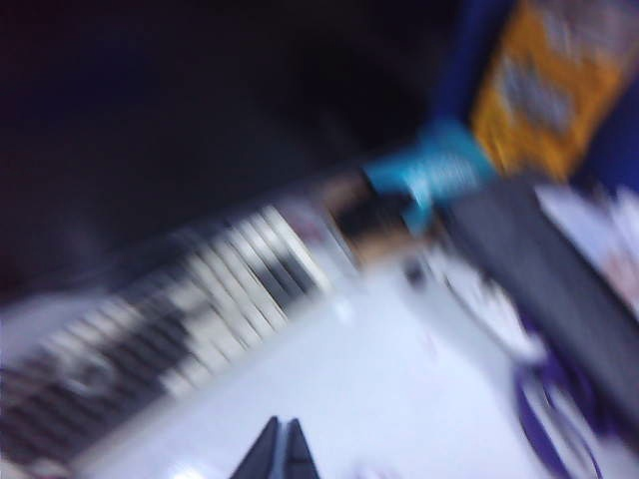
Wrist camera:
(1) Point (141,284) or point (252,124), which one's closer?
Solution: point (252,124)
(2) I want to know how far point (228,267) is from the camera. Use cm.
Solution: approximately 58.2 cm
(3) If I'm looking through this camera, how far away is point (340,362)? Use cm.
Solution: approximately 57.9 cm
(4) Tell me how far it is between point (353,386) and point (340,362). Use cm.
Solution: approximately 3.4 cm
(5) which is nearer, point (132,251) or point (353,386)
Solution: point (132,251)
